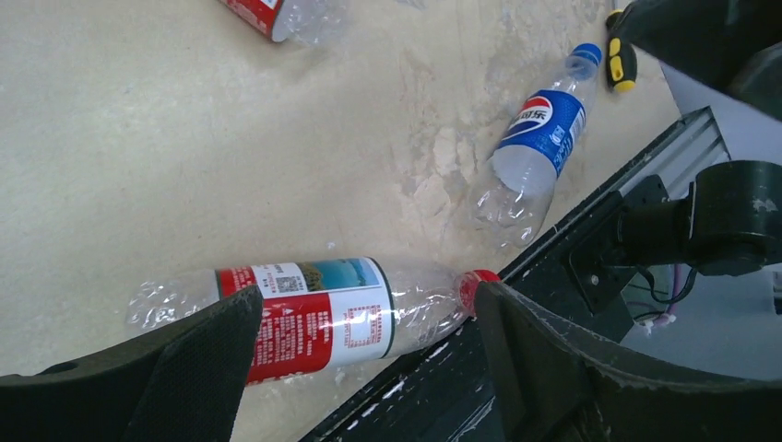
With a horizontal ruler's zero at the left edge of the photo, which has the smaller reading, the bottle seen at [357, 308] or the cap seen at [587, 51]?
the bottle
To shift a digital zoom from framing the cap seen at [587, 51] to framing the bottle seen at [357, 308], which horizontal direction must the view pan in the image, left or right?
left
